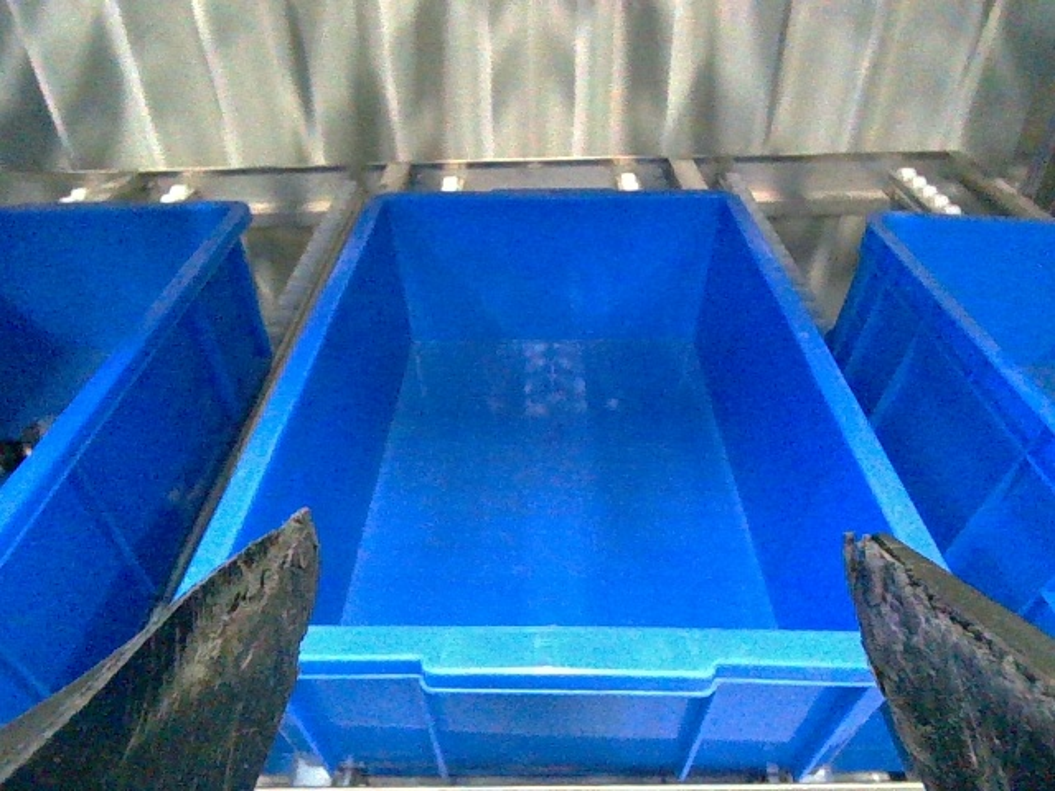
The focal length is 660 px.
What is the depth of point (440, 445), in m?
0.638
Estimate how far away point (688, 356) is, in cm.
74.4
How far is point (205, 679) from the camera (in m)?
0.073
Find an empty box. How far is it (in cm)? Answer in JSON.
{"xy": [571, 445], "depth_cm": 63.7}
